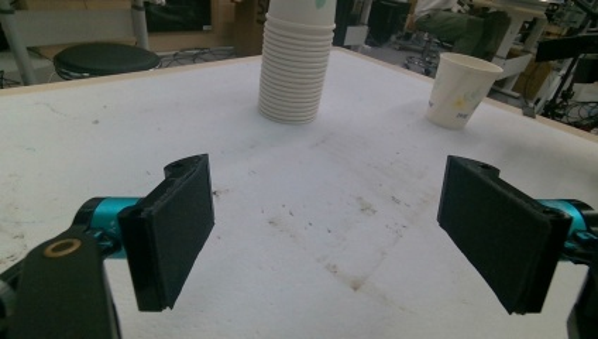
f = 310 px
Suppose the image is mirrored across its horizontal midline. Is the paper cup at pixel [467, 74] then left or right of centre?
Right.
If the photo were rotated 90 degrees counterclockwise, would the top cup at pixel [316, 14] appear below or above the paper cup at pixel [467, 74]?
Below.
